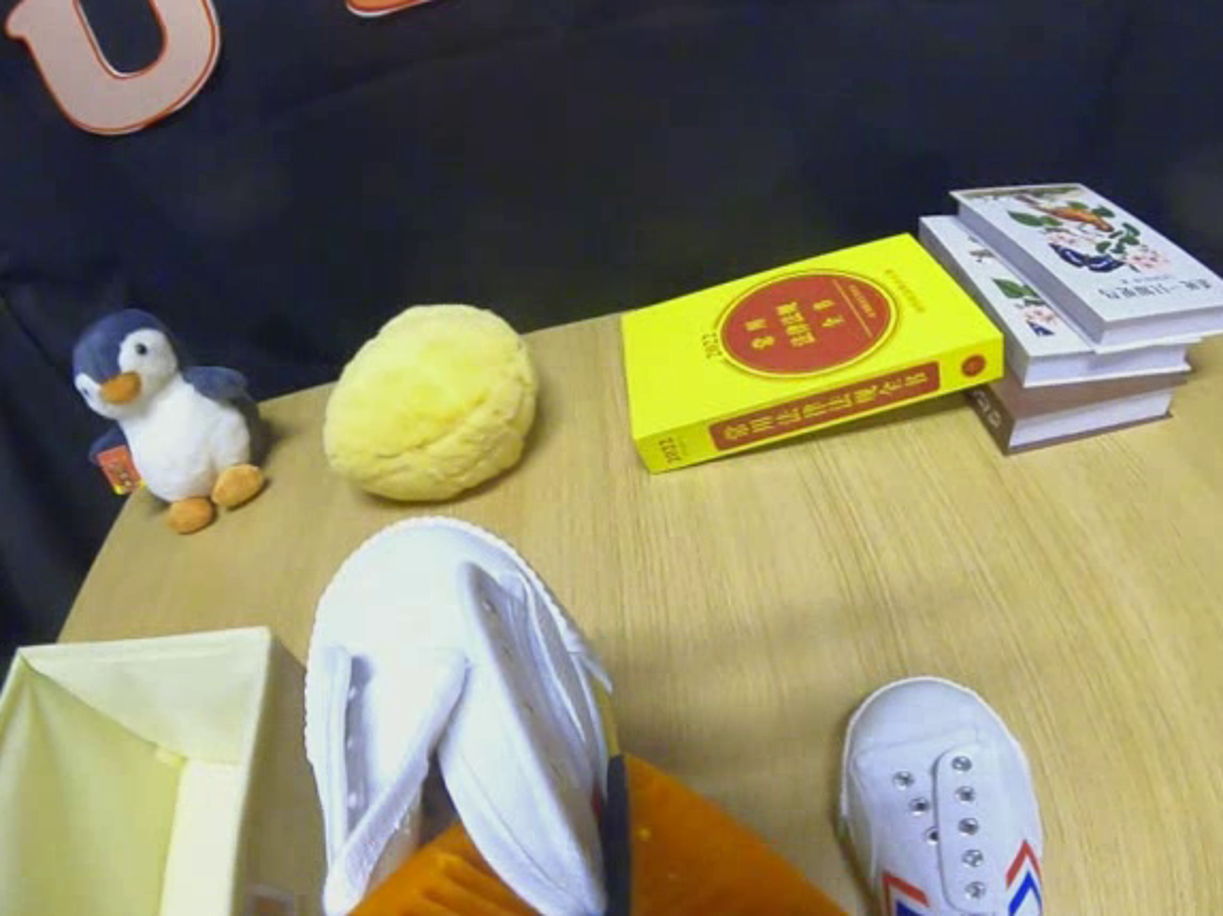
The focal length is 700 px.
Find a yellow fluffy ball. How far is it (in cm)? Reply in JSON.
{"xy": [433, 401], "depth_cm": 44.7}
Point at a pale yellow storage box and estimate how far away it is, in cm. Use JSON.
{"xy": [109, 825], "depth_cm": 27.3}
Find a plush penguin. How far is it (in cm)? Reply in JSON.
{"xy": [173, 420], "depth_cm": 51.7}
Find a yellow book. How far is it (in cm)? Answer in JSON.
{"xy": [806, 348], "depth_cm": 45.1}
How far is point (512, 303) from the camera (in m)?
0.71
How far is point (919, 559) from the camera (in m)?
0.37
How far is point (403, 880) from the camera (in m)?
0.09
